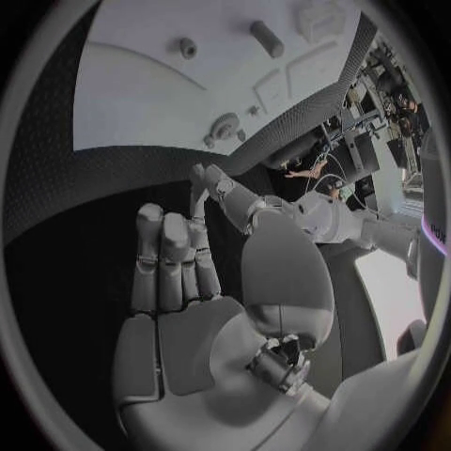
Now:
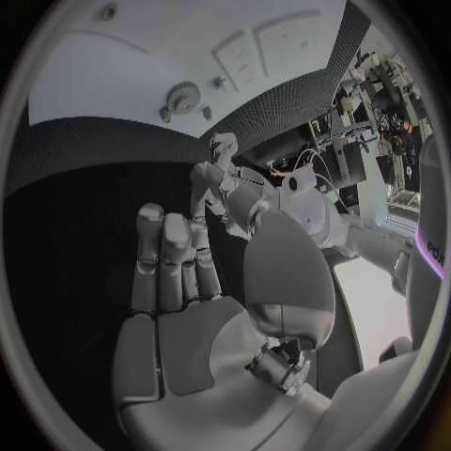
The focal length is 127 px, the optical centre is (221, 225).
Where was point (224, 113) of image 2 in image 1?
[253, 132]
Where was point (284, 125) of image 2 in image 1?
[300, 131]
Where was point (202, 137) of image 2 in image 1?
[232, 154]
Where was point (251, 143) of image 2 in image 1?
[270, 151]
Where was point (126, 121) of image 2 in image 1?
[174, 149]
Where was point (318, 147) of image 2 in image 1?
[331, 142]
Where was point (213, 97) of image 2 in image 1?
[248, 122]
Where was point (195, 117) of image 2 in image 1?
[233, 140]
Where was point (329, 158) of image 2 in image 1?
[342, 153]
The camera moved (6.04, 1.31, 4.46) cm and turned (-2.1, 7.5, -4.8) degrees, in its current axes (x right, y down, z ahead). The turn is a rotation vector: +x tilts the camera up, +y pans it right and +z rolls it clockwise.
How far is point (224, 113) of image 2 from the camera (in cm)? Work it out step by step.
In image 1: (253, 132)
Lens distortion: too large to triangulate
Estimated depth ≈ 27.7 cm
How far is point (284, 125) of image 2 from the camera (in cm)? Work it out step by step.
In image 1: (300, 131)
Lens distortion: too large to triangulate
Estimated depth ≈ 47.2 cm
